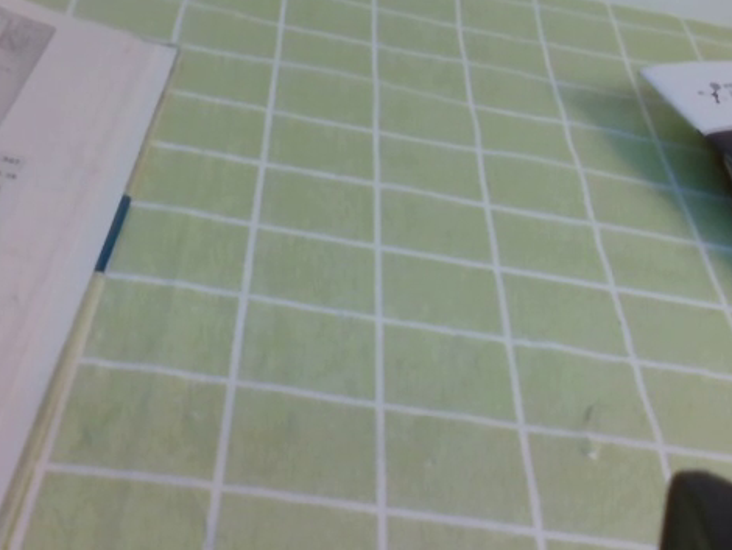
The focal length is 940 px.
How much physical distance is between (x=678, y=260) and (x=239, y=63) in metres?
0.227

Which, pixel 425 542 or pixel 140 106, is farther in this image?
pixel 140 106

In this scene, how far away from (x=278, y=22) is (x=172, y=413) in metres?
0.261

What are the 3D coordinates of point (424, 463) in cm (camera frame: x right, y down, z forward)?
(2.0, 6.3, 31.6)

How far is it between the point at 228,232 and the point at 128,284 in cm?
4.9

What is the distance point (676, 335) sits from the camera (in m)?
0.396

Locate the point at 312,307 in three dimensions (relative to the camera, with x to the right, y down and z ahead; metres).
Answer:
(-0.020, 0.012, 0.354)

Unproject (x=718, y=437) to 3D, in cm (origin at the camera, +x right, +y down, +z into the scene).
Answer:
(13.3, 6.1, 35.9)

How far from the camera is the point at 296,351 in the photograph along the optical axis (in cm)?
33.7

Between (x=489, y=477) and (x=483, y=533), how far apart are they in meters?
0.022

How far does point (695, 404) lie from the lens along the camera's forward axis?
37.0 cm

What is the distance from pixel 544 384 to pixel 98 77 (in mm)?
233

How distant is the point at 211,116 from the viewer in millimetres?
423

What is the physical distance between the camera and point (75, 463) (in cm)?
28.2

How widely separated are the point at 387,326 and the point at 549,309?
2.92 inches

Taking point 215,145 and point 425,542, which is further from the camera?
point 215,145

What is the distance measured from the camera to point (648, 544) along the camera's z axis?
12.42 inches

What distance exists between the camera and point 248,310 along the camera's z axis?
13.57 inches

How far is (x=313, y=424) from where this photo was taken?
316mm

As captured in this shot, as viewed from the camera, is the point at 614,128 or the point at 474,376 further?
the point at 614,128

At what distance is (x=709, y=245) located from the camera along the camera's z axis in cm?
45.0
